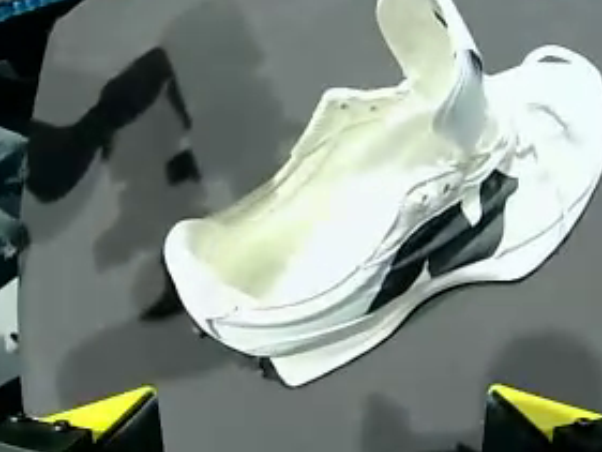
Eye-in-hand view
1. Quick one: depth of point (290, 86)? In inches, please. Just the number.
16.0
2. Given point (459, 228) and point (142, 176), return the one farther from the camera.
point (142, 176)
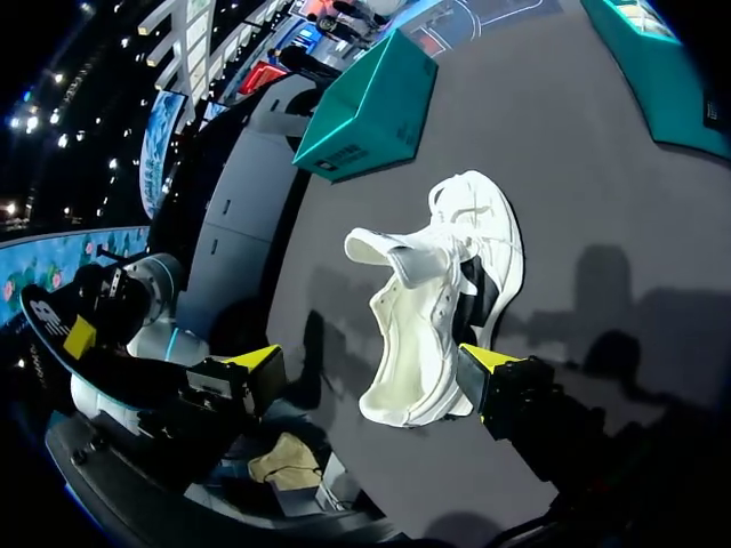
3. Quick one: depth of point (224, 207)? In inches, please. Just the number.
82.1
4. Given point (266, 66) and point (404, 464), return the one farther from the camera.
point (266, 66)
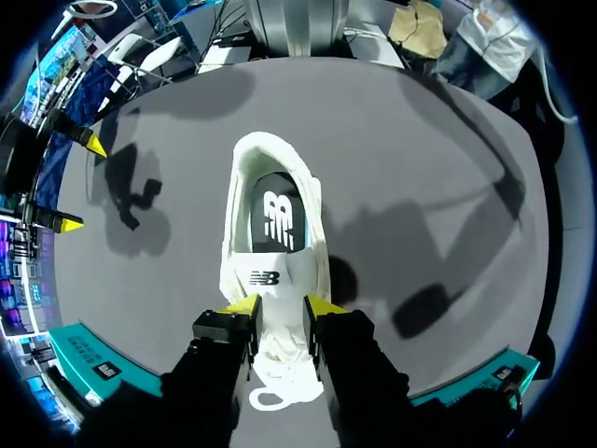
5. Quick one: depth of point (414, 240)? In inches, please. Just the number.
8.9
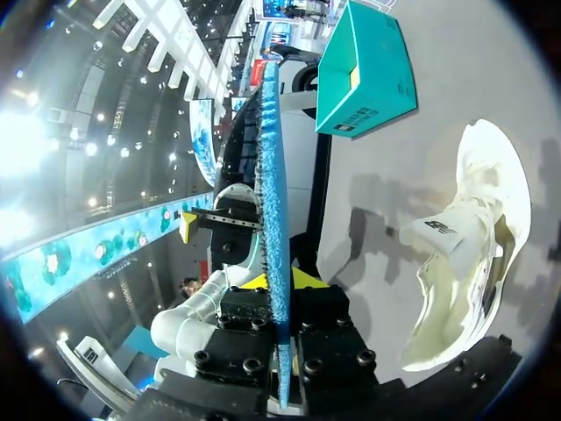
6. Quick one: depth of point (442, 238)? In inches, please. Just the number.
3.1
